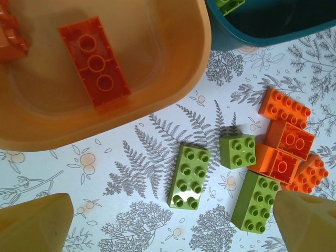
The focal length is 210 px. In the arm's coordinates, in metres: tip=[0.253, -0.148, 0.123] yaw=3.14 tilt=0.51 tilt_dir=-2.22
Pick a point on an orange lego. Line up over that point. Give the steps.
Orange lego: at (94, 60)
Going straight down, the gripper lands at: (136, 157)
Offset right in the image ≈ -0.034 m
Offset up in the image ≈ 0.083 m
Image right, in the arm's axes = (cos(yaw), sin(yaw)) = (cos(3.14), sin(3.14)) = (-1.000, 0.002)
Image up, in the arm's axes = (-sin(yaw), cos(yaw)) = (-0.002, -1.000)
Move = offset right · image right + offset up · image up = -0.034 · (-1.000, 0.002) + 0.083 · (-0.002, -1.000) = (0.034, -0.083) m
New position = tip + move = (0.253, -0.148) + (0.034, -0.083) = (0.287, -0.231) m
Length of the move = √(0.034² + (-0.083)²) = 0.090 m
Lined up before the move (within 0.02 m)? 0.090 ≥ 0.02, so no
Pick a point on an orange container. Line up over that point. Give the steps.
Orange container: at (173, 78)
Going straight down, the gripper lands at: (136, 157)
Offset right in the image ≈ 0.026 m
Offset up in the image ≈ 0.069 m
Image right, in the arm's axes = (cos(yaw), sin(yaw)) = (cos(3.14), sin(3.14)) = (-1.000, 0.002)
Image up, in the arm's axes = (-sin(yaw), cos(yaw)) = (-0.002, -1.000)
Move = offset right · image right + offset up · image up = 0.026 · (-1.000, 0.002) + 0.069 · (-0.002, -1.000) = (-0.026, -0.069) m
New position = tip + move = (0.253, -0.148) + (-0.026, -0.069) = (0.227, -0.217) m
Length of the move = √((-0.026)² + (-0.069)²) = 0.074 m
Lined up before the move (within 0.02 m)? 0.074 ≥ 0.02, so no
